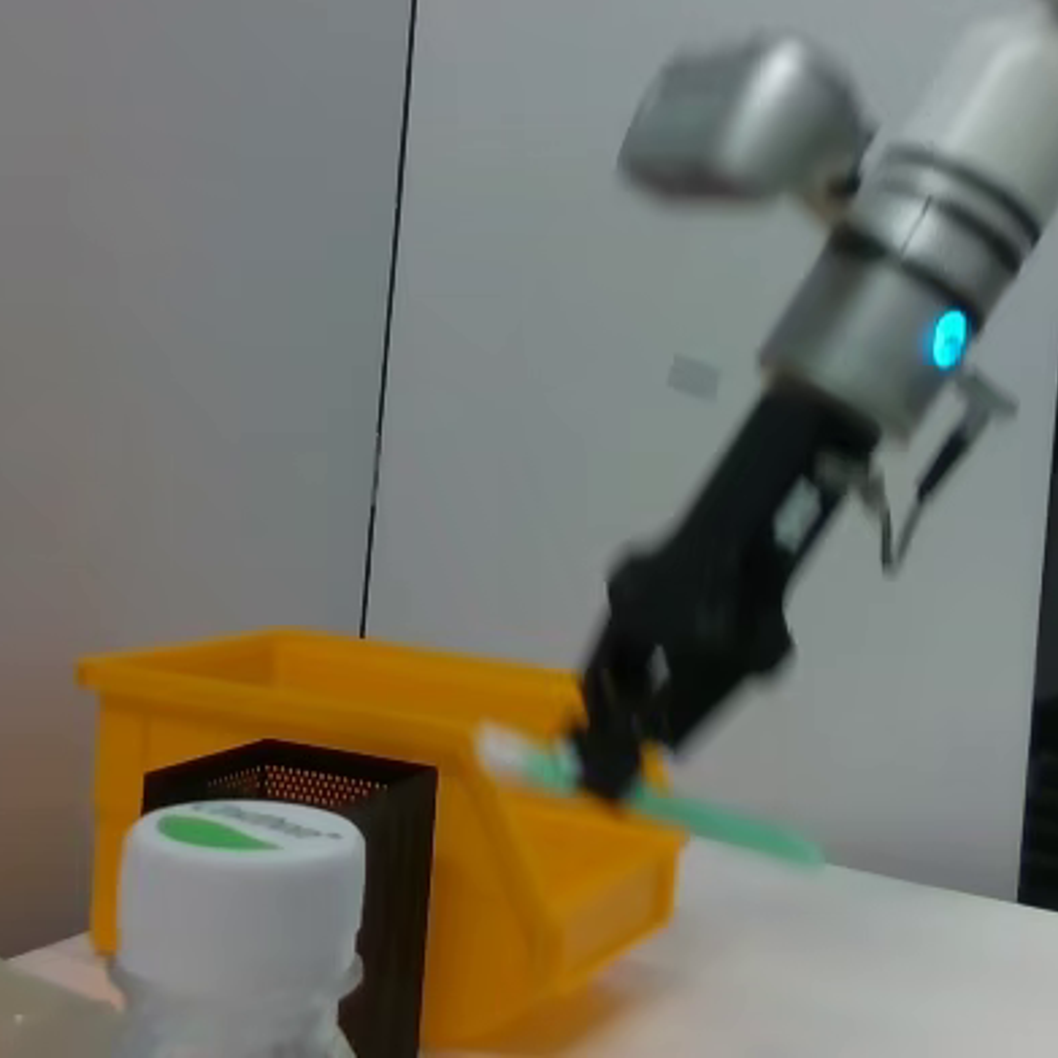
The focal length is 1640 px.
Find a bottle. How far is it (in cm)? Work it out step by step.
Position in the image: (242, 894)
Opposite edges: (120, 929), (358, 929)
Apparent size = 358 - 120 = 238 px
True size ≈ 3.0 cm
Distance = focal length · true size / apparent size = 1640 · 3.0 / 238 = 20.7 cm
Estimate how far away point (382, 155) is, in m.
0.985
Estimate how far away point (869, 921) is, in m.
0.791
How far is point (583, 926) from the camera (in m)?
0.598
